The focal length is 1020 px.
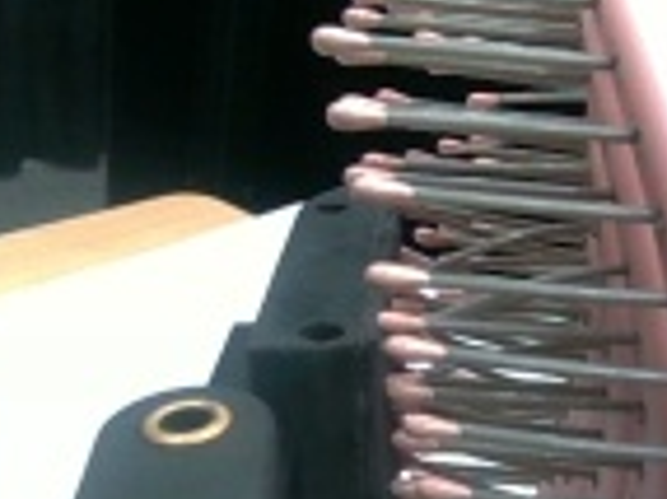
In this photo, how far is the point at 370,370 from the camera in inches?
3.33

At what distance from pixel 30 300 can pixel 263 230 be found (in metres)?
0.160

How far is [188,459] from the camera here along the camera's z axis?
0.074 meters

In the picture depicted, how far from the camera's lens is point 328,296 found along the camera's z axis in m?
0.094

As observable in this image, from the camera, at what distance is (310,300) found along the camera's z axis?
93 mm

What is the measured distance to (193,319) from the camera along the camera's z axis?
517 mm

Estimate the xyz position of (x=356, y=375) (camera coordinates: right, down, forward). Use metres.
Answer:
(0.002, 0.010, 0.084)

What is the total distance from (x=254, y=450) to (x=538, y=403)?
3.3cm

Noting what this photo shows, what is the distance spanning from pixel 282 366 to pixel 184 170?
4.953 ft

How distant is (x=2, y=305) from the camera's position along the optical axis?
507mm

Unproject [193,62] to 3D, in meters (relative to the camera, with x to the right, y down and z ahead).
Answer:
(-0.193, -0.264, 1.524)

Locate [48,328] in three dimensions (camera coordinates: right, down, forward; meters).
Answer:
(-0.130, 0.038, 0.493)

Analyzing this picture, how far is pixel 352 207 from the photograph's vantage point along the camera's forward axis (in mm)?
120

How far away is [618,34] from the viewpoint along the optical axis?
3.46 inches

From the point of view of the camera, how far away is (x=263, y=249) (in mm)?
608

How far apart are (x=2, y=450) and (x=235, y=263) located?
0.207 m
